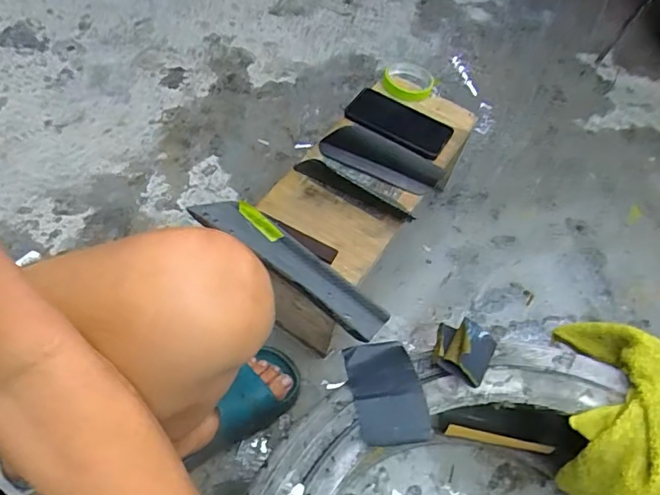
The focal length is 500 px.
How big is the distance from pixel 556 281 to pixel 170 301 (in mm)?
756

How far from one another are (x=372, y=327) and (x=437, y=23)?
1.025 meters

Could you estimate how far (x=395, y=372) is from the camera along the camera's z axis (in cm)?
52.0

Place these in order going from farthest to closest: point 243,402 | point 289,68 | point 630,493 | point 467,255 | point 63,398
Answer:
point 289,68, point 467,255, point 243,402, point 630,493, point 63,398

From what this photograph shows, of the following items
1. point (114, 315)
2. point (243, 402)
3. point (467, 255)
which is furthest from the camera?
point (467, 255)

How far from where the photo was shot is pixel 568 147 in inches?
40.63

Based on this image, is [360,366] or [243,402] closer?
[360,366]

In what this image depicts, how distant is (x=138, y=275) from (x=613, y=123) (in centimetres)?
111.6

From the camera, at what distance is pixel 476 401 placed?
0.521 m

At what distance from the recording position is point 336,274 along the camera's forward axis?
2.016ft

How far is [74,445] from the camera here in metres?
0.260

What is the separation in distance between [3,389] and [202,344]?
3.89 inches

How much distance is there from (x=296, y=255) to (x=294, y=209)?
3.49 inches

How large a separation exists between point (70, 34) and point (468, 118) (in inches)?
35.90

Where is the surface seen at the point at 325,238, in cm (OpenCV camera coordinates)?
(-0.6, -1.2, 65.8)

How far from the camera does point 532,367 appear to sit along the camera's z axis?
53.1 centimetres

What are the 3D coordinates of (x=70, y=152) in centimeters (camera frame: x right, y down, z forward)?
(-48.7, -17.8, 92.7)

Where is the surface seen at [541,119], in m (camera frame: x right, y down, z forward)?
(0.453, -0.275, 1.069)

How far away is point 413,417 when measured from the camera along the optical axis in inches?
19.38

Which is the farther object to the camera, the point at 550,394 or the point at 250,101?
the point at 250,101

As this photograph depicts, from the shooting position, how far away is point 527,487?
67.7cm

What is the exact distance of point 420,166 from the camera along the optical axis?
71.3cm

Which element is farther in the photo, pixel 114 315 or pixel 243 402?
pixel 243 402
